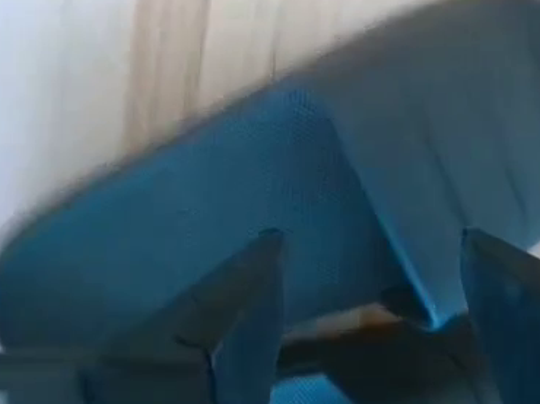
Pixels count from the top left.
With x set to the strap near (x=435, y=174)'s center column, would img[:, x:] contain the black slide near (x=313, y=174)'s center?
Options: no | yes
no
Say someone nudges the strap near (x=435, y=174) straight away from the middle of the picture. Would it slide left or right?
Options: left | right
right
